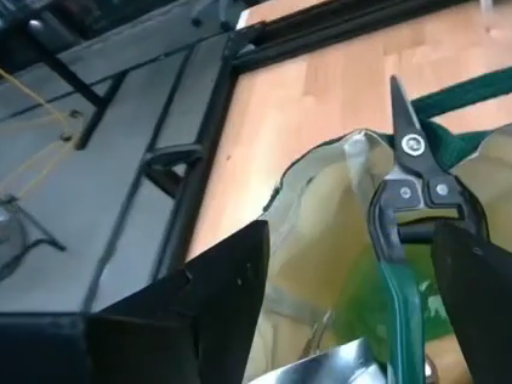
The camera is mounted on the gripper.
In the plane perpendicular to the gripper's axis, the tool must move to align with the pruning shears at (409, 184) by 1.0 in right and 0.0 in up.
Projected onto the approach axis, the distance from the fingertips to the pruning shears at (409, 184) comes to 1.5 in.
